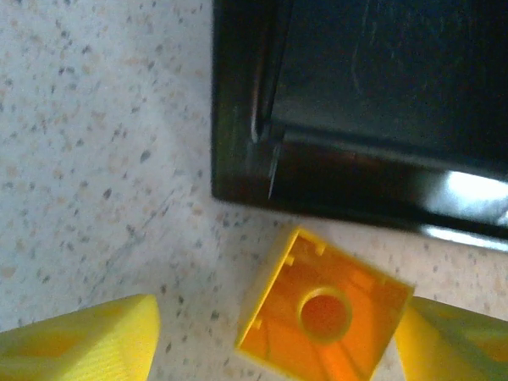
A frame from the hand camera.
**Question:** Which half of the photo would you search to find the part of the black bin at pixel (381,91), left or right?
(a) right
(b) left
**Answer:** (a)

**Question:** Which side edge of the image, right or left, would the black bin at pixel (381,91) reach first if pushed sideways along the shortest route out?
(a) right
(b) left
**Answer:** (a)

